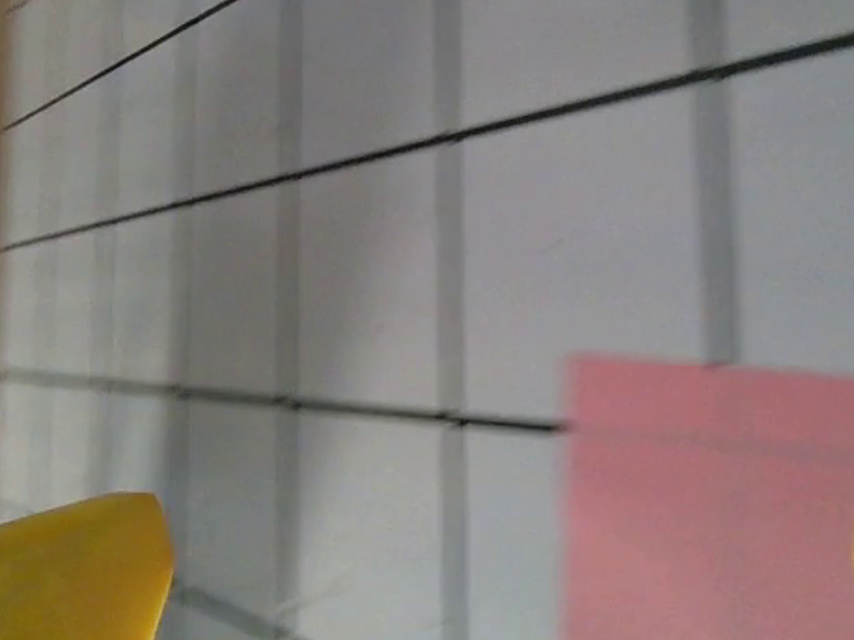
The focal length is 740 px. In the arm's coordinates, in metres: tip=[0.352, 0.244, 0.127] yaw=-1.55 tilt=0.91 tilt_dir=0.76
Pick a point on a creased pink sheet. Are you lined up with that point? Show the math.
Creased pink sheet: at (716, 480)
Going straight down, the gripper lands at: (815, 445)
Offset right in the image: about -0.026 m
Offset up in the image: about -0.009 m
Image right, in the arm's axes = (cos(yaw), sin(yaw)) = (cos(-1.55), sin(-1.55)) = (0.021, -1.000)
Image up, in the arm's axes = (-sin(yaw), cos(yaw)) = (1.000, 0.021)
Move = offset right * image right + offset up * image up = -0.026 * (0.021, -1.000) + (-0.009) * (1.000, 0.021) = (-0.010, 0.026) m
Target = tip + move = (0.352, 0.244) + (-0.010, 0.026) = (0.342, 0.270) m
Length of the move = sqrt((-0.010)^2 + 0.026^2) = 0.028 m
Lined up (within 0.02 m)? 0.028 >= 0.02, so no
